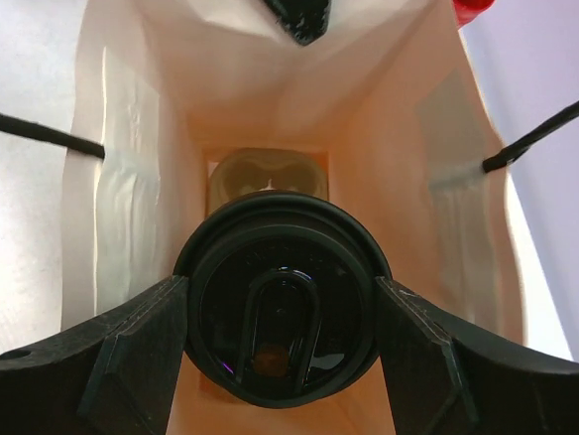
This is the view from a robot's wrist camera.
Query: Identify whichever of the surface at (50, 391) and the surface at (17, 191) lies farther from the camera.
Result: surface at (17, 191)
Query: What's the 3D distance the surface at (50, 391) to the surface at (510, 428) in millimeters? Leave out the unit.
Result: 72
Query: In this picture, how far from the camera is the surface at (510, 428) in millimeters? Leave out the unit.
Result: 59
